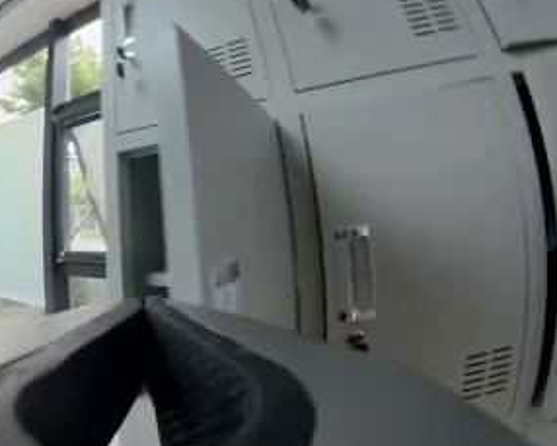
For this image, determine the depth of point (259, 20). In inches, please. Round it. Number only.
15

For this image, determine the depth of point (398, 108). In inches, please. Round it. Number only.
15

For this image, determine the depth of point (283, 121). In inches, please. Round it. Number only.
15

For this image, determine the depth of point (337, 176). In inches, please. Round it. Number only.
15

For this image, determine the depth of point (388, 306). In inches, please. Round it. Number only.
15

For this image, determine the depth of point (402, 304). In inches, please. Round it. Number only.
15

